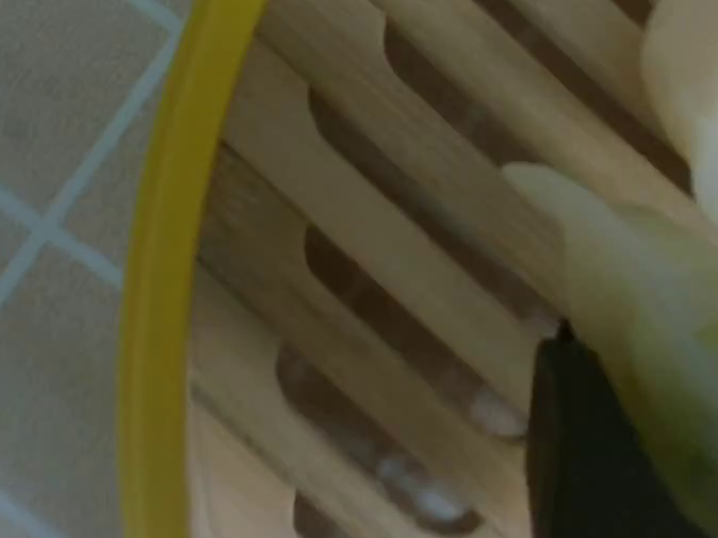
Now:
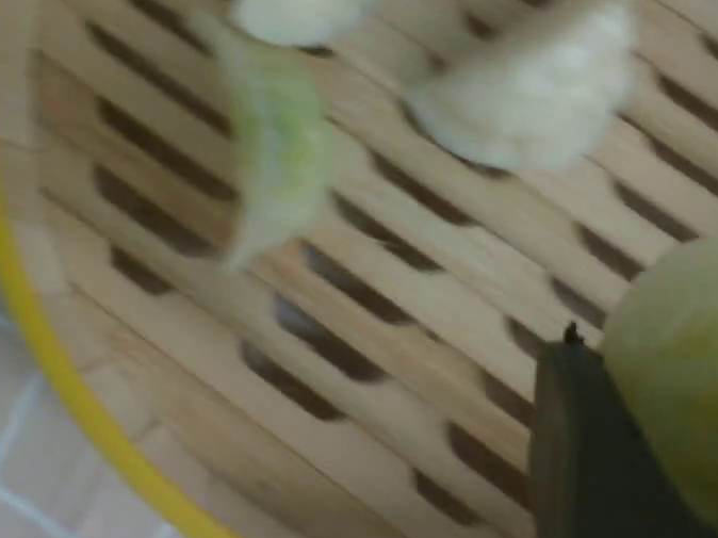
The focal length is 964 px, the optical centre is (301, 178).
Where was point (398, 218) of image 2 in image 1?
out of view
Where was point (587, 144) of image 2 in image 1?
out of view
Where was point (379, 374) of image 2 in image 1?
out of view
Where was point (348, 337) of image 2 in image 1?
out of view
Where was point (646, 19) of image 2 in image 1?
out of view
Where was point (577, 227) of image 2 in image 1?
out of view
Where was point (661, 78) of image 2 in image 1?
out of view
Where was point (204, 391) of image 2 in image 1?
out of view
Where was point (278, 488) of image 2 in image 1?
out of view
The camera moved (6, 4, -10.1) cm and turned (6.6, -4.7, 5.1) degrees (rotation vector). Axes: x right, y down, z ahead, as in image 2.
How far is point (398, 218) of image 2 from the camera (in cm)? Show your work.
Match in image 1: out of view, so can't triangulate
Estimated depth ~ 22.7 cm
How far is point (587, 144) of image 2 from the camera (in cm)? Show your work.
Match in image 1: out of view, so can't triangulate
Estimated depth ~ 22.1 cm
